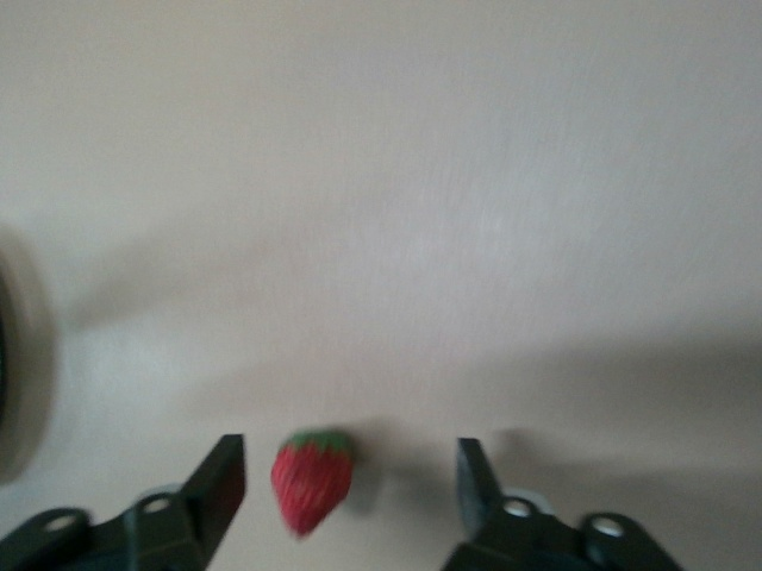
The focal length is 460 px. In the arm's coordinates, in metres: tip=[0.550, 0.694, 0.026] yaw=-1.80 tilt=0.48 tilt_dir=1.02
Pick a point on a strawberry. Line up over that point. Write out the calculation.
Strawberry: pixel (311, 476)
Spot straight below the gripper: (394, 430)
Gap right in the picture ~ -0.025 m
Gap up in the picture ~ -0.015 m
Picture right, in the arm's axes = (cos(yaw), sin(yaw)) = (cos(-1.80), sin(-1.80)) = (-0.227, -0.974)
Picture up, in the arm's axes = (-sin(yaw), cos(yaw)) = (0.974, -0.227)
Move = gap right * picture right + gap up * picture up = -0.025 * (-0.227, -0.974) + (-0.015) * (0.974, -0.227) = (-0.009, 0.028) m
New position = tip + move = (0.550, 0.694) + (-0.009, 0.028) = (0.541, 0.722) m
Length of the move = sqrt((-0.009)**2 + 0.028**2) = 0.029 m
Lined up to begin with (within 0.02 m)? 0.029 >= 0.02, so no
